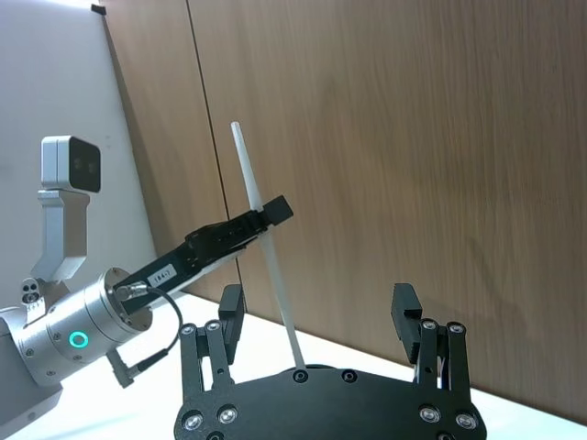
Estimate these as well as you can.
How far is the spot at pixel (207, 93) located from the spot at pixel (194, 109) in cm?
5.3
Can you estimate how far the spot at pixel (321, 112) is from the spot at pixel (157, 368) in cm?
43.1
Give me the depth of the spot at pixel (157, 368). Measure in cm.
53.1
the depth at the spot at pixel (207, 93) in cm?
56.7
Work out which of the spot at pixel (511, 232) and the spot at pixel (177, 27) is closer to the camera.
spot at pixel (511, 232)
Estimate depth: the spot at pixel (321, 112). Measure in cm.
41.6
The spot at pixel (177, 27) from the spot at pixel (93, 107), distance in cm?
32.1
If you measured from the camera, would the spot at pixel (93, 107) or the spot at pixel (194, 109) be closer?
spot at pixel (194, 109)
